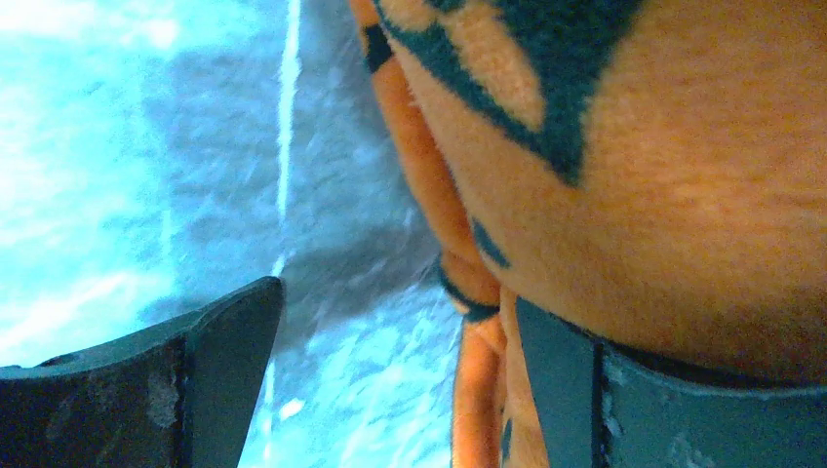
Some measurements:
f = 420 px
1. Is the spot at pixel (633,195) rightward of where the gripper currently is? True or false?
True.
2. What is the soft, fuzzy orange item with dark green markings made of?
Plush fabric
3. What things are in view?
Orange and dark green fuzzy fabric, a pale blue-grey surface, two dark gripper fingers
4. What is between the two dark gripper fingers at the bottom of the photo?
The piped edge of the patterned fabric and part of the pale blue surface
